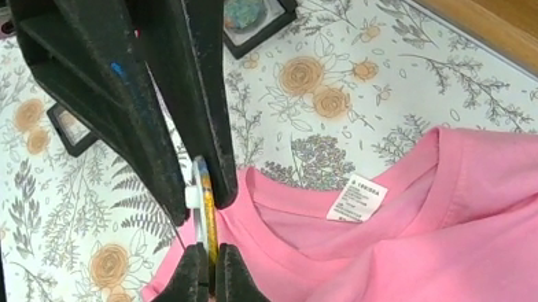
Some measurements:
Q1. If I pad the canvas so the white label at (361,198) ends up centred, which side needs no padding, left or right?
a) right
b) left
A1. b

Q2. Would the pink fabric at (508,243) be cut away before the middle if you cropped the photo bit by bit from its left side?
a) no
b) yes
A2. a

